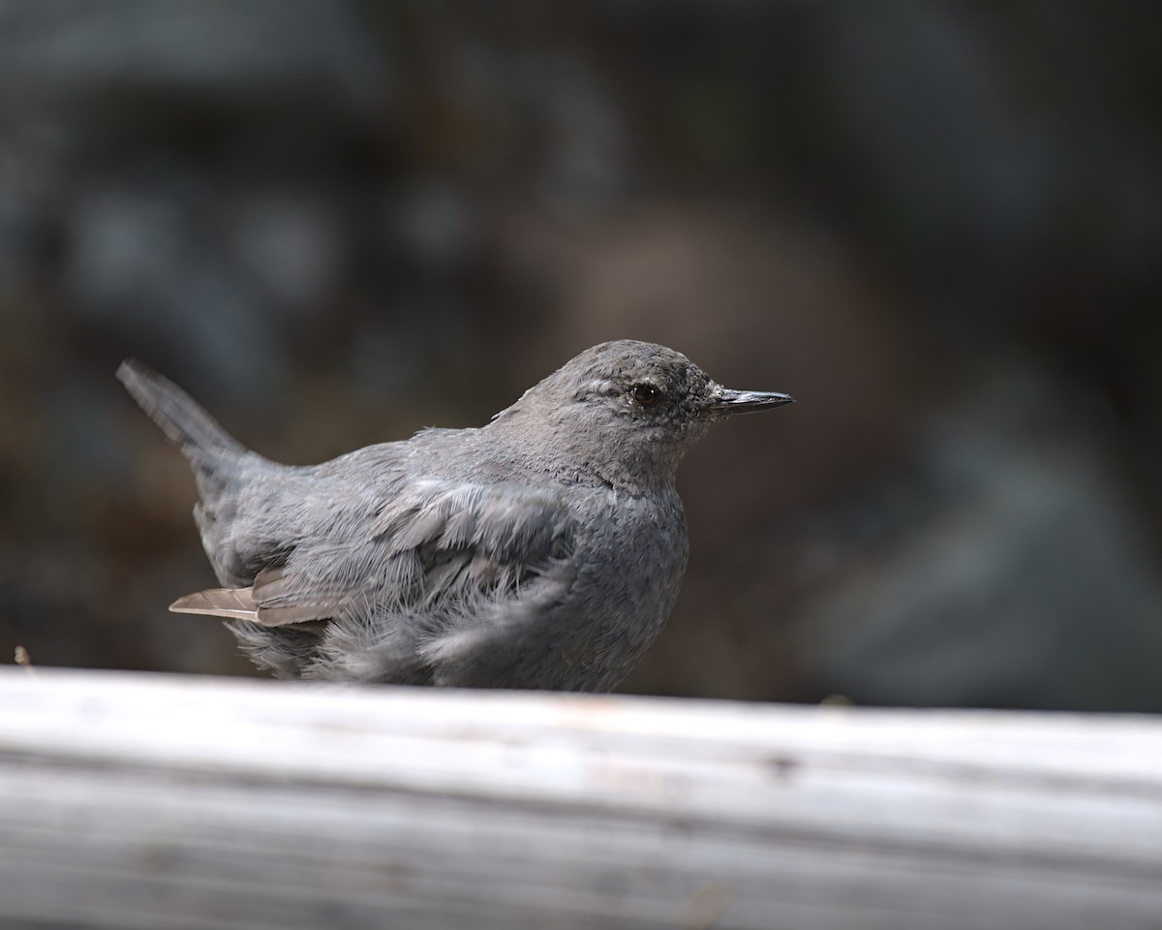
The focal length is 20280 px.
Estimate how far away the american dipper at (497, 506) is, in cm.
473.4
